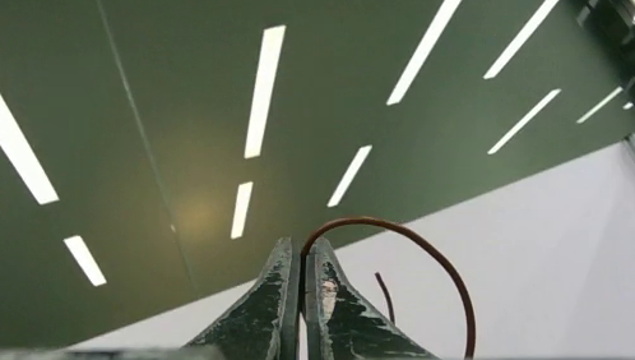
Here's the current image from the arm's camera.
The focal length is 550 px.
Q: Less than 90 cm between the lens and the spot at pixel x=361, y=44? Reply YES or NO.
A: NO.
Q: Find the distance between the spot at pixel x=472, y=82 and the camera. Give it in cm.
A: 146.5 cm.
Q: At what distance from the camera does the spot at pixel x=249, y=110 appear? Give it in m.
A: 1.276 m.
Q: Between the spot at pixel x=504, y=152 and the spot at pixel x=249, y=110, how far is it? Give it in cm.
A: 68.6 cm.
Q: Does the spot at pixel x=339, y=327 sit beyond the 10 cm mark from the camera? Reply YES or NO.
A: NO.
